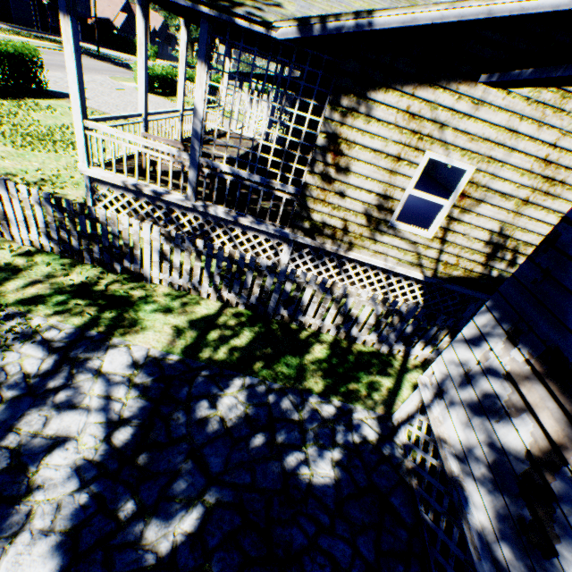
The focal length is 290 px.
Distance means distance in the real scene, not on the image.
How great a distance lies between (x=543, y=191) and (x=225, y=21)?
6.61 meters

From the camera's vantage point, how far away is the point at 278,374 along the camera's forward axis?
4809 millimetres

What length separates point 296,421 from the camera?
166 inches

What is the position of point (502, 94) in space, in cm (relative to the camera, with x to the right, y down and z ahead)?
(374, -331, 493)

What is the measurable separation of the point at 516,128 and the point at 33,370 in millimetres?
8596

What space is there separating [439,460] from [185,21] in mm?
12545

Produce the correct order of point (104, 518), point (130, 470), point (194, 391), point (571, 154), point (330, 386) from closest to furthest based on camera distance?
point (104, 518), point (130, 470), point (194, 391), point (330, 386), point (571, 154)

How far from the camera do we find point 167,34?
68375mm

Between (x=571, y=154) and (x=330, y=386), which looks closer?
(x=330, y=386)

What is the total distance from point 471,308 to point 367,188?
14.0 feet

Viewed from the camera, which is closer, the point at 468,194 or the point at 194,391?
the point at 194,391

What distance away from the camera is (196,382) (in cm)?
428

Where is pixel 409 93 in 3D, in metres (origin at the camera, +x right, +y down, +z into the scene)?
(2.20, -3.42, 5.08)

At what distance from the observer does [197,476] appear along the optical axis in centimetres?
333

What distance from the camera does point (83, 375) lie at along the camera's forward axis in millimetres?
3895

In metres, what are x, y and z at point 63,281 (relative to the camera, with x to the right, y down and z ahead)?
(-3.94, -0.09, 5.05)

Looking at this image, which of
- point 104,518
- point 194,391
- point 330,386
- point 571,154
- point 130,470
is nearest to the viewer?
point 104,518

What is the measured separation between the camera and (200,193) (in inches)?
292

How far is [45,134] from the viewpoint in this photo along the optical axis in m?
10.3

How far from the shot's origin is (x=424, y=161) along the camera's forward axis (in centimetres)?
563

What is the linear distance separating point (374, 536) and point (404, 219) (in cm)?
983

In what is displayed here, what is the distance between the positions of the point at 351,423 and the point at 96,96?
22.5 metres

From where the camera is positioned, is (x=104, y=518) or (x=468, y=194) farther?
(x=468, y=194)
